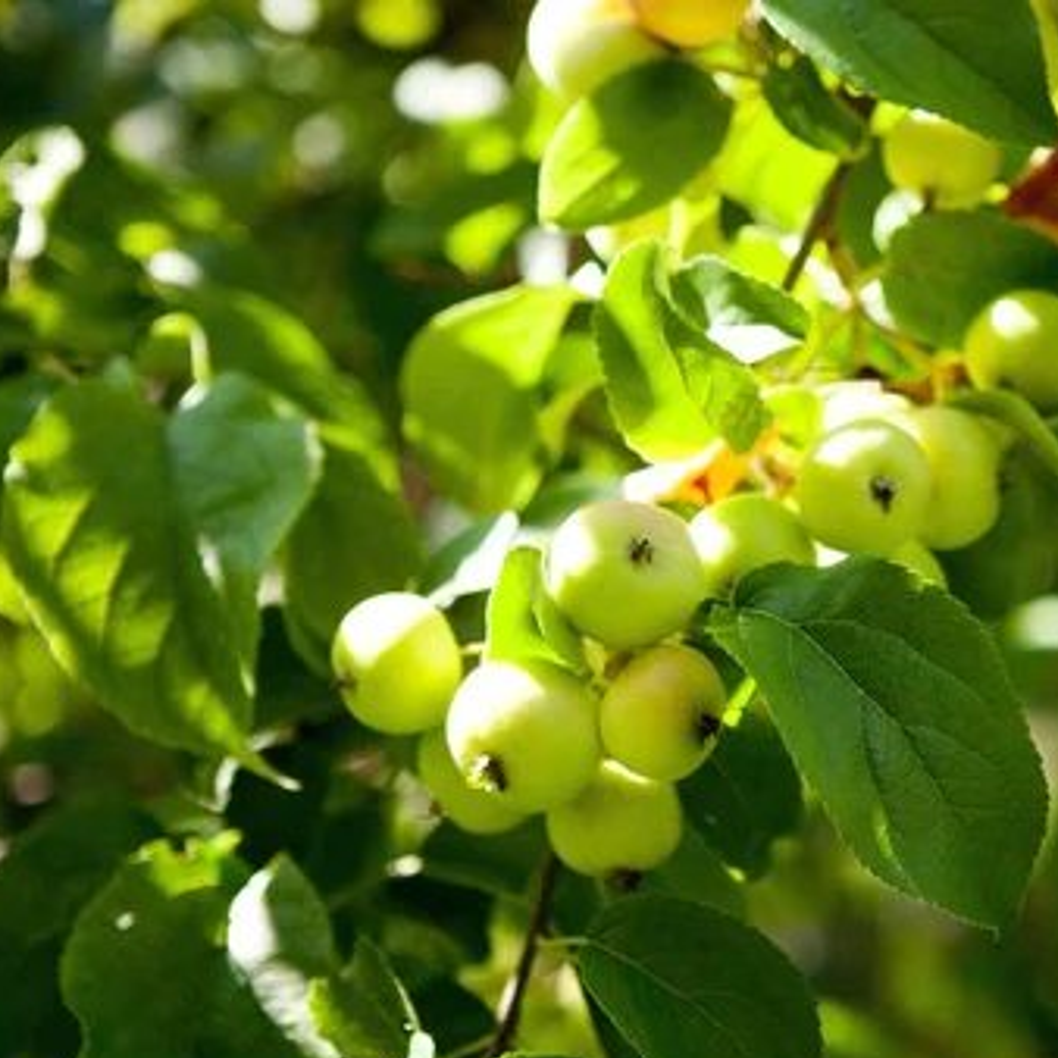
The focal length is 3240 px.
Prompt: The spot at 705,442 is how far from the green apple @ 624,574?
A: 5.5 centimetres B: 9.8 centimetres
Response: A

Prompt: So how far away from us is the spot at 705,442 in this picture?
A: 64.8 centimetres B: 13.6 centimetres C: 6.2 centimetres D: 29.7 centimetres
Response: A

Prompt: Estimate the camera's range to the spot at 730,796.
A: 70.2 centimetres B: 38.7 centimetres
Response: A

